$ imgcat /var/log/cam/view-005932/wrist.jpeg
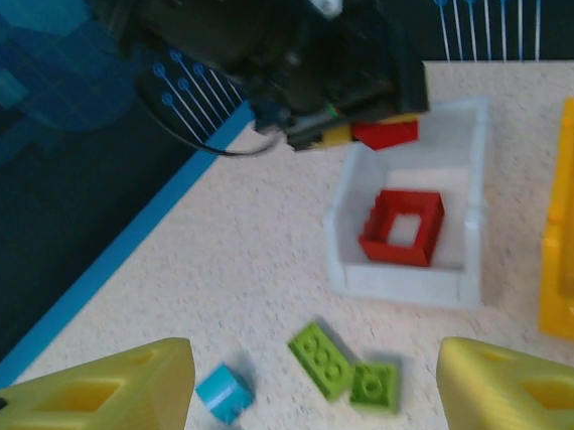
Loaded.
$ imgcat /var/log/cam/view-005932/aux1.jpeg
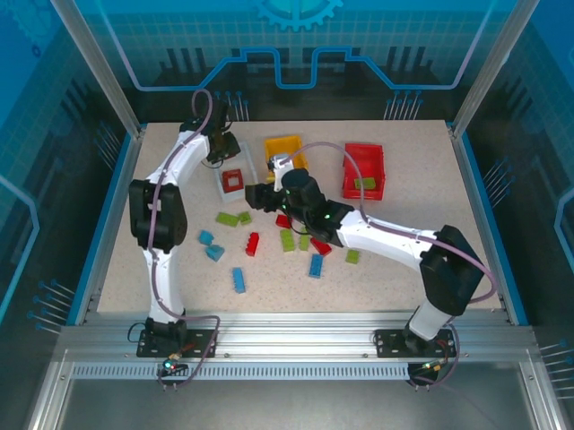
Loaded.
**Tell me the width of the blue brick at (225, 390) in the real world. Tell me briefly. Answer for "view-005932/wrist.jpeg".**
Around 4.1 cm, I'd say.

